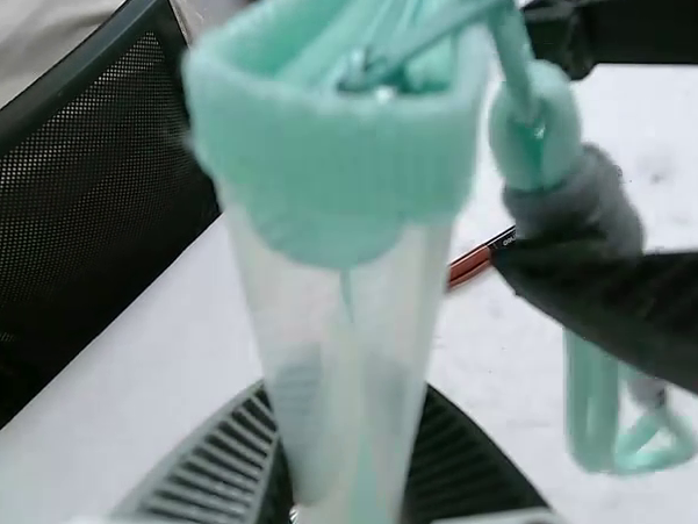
In this image, the depth of the spot at pixel (240, 360) is roughly 15.3 inches.
The spot at pixel (472, 295) sits 13.0 inches from the camera.
The 3D distance between the spot at pixel (15, 454) and the spot at pixel (467, 234) comes to 16.6 inches.
Of the spot at pixel (26, 468) and the spot at pixel (467, 234), the one in front from the camera's view is the spot at pixel (467, 234).
